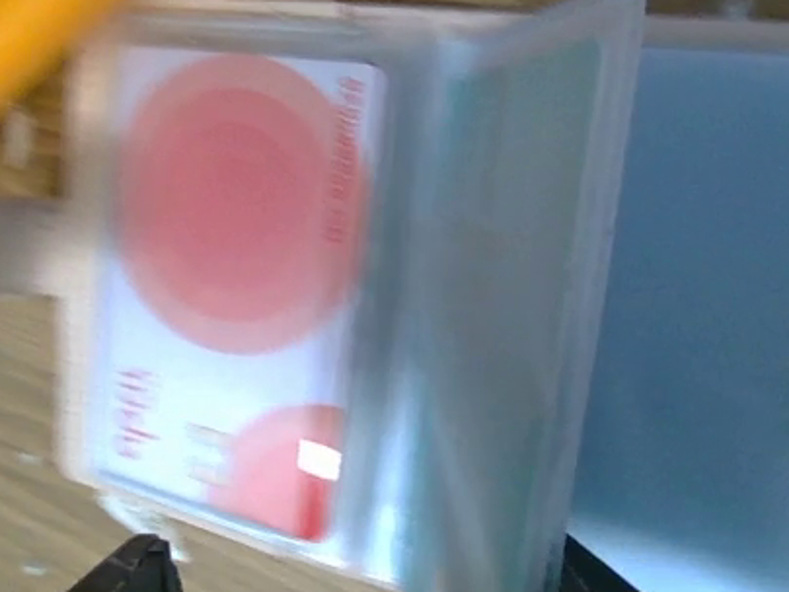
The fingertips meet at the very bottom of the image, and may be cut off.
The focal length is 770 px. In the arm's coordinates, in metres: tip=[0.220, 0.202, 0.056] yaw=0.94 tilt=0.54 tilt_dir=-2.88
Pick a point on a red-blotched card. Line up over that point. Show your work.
Red-blotched card: at (236, 232)
Spot straight below the gripper: (429, 493)
Error right in the image: about -0.044 m
Error up in the image: about 0.041 m
Image right, in the arm's axes = (cos(yaw), sin(yaw)) = (cos(0.94), sin(0.94)) = (0.590, 0.808)
Image up, in the arm's axes = (-sin(yaw), cos(yaw)) = (-0.808, 0.590)
Move = error right * image right + error up * image up = -0.044 * (0.590, 0.808) + 0.041 * (-0.808, 0.590) = (-0.059, -0.011) m
Target = tip + move = (0.220, 0.202) + (-0.059, -0.011) = (0.161, 0.191) m
Length of the move = sqrt((-0.059)^2 + (-0.011)^2) = 0.060 m
Lined up to begin with (within 0.02 m)? 0.060 >= 0.02, so no
